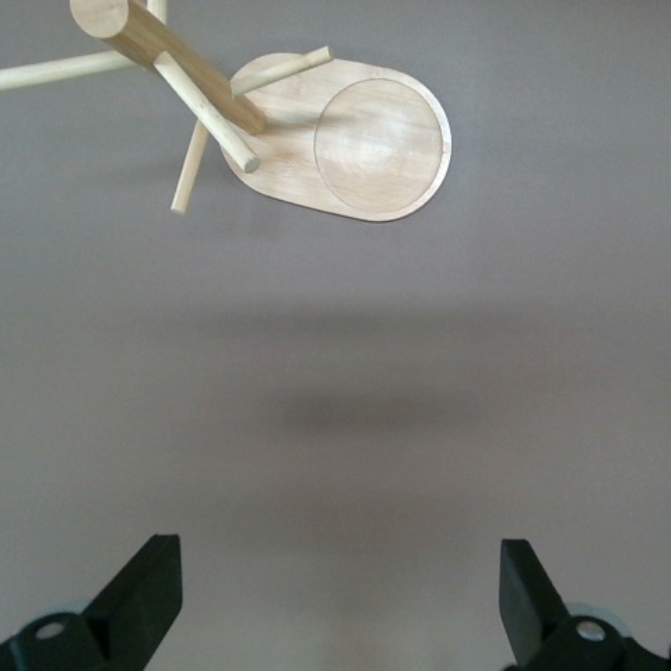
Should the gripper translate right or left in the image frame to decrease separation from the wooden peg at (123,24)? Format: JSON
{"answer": "left"}
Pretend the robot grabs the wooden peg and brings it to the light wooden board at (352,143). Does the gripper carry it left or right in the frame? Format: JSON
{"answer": "right"}
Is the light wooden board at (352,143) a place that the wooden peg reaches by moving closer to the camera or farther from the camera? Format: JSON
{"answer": "farther"}
